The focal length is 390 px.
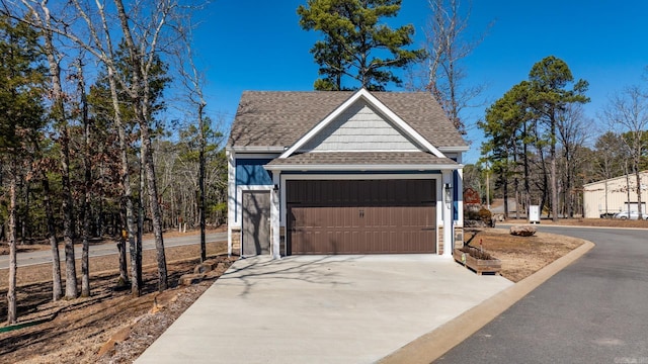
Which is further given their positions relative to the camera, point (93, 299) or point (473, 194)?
point (473, 194)

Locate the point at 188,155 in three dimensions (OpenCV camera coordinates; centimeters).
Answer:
(-873, -173, 2541)

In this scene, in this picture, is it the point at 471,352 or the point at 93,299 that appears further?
the point at 93,299

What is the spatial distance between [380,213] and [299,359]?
7996 millimetres

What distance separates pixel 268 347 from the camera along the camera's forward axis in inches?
197

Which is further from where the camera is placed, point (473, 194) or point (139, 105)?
point (473, 194)

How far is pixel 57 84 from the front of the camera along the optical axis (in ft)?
40.1

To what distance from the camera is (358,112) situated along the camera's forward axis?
41.0ft

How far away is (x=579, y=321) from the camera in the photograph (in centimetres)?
620

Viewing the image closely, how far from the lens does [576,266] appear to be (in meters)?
11.2

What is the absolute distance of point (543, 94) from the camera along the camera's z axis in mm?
34656

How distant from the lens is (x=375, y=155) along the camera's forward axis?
12.2 m

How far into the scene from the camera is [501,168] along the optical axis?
41.0m

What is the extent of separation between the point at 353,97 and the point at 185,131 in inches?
646

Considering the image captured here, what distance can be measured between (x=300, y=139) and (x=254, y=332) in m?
7.34

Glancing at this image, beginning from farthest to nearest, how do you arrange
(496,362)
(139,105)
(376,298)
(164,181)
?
(164,181) > (139,105) > (376,298) > (496,362)

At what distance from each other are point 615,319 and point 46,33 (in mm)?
14663

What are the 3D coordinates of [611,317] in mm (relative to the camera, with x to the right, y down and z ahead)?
(4638, 2200, 6359)

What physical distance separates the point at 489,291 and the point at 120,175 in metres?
10.4

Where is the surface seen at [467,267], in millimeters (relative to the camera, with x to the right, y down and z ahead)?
(3856, 2303, 10594)

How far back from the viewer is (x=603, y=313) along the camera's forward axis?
259 inches

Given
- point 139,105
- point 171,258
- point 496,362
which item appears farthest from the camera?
point 171,258

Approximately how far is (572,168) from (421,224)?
144ft
